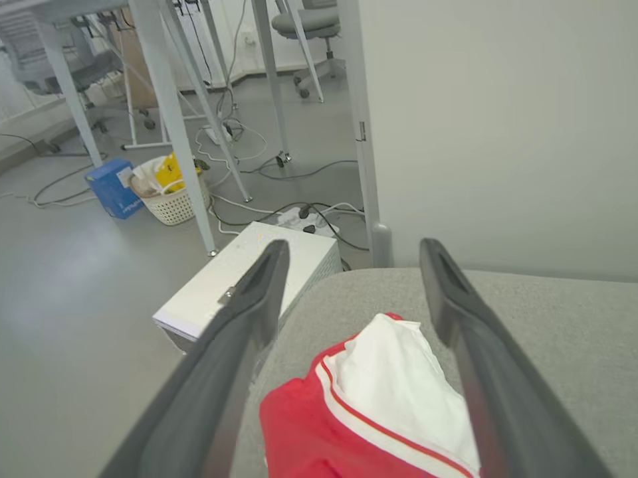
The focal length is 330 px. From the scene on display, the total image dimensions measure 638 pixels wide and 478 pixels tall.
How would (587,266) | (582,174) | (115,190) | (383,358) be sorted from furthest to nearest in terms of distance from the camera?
(115,190) > (587,266) > (582,174) > (383,358)

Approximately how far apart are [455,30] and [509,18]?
0.06 metres

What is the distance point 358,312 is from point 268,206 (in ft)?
3.08

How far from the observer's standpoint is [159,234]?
1231mm

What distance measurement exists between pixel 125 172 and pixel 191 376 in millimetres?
1467

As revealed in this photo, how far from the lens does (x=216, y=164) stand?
162.8 cm

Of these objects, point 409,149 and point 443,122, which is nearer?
point 443,122

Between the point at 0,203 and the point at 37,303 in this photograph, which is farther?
the point at 0,203

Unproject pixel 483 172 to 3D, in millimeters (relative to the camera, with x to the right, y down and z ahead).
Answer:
(259, -105, 489)

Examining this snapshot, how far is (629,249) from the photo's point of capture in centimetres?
47.4

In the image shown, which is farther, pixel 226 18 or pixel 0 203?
pixel 226 18

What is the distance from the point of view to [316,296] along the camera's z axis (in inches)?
15.98

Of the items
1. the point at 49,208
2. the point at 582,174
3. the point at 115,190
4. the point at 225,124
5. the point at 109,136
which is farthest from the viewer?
the point at 109,136

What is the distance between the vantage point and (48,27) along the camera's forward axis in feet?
3.53

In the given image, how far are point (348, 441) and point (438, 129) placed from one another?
1.417ft

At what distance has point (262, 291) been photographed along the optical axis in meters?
0.08

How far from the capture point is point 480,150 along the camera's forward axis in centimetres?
46.8

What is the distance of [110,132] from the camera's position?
7.598 feet

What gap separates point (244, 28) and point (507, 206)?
9.260 feet

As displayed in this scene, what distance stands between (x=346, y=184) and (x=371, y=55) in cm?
84.2

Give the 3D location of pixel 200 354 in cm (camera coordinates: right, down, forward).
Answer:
(-2.4, 2.4, 6.9)

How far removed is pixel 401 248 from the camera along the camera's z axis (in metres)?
0.67

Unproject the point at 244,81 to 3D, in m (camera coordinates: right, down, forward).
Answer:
(-0.669, -1.427, 2.917)
